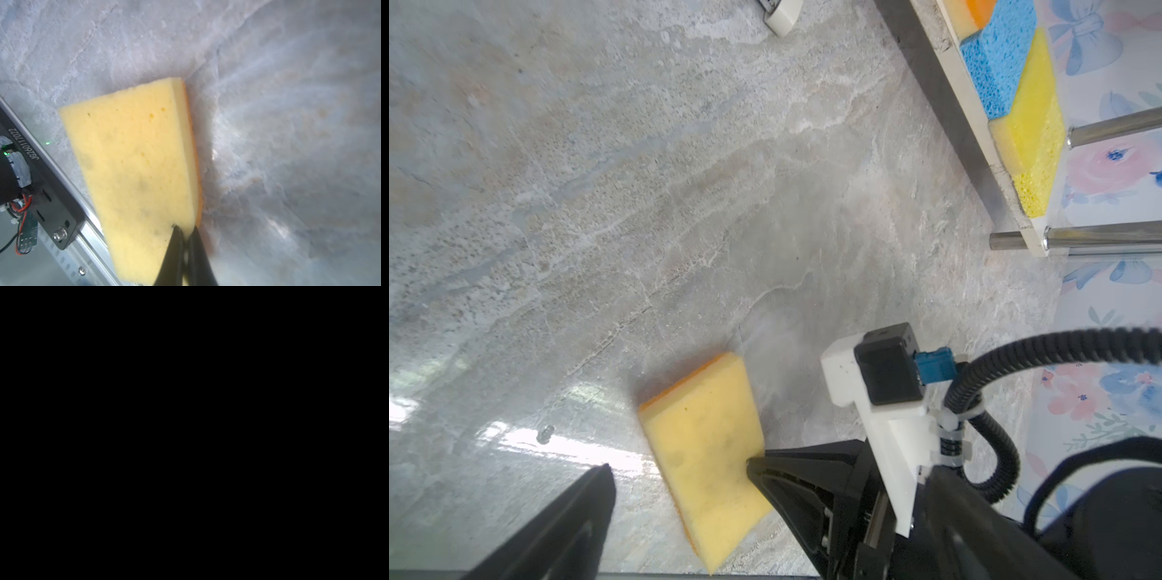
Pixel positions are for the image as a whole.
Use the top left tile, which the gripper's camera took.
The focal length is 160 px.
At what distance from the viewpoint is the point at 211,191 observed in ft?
0.316

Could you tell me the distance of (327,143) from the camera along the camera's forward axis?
2.74 inches

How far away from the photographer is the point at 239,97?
7.8cm

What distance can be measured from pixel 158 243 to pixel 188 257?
28 mm

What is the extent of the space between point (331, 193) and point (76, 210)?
0.198 metres

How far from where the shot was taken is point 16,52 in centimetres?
13.7

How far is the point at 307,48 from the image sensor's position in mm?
65

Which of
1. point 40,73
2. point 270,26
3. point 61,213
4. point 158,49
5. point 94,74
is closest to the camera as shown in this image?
point 270,26

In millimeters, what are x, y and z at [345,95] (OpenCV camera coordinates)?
(60, -17, 64)

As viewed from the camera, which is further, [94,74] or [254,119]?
[94,74]

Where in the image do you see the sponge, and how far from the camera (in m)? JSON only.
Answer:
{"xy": [129, 158], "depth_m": 0.085}

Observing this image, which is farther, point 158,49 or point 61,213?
point 61,213

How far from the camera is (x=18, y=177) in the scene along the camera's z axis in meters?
0.155

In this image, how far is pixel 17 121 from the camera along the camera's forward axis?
0.536 feet

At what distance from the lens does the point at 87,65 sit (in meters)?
0.109

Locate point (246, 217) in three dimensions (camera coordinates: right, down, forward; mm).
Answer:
(32, 39, 92)

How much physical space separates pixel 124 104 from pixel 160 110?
0.065ft

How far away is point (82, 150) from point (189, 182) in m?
0.066
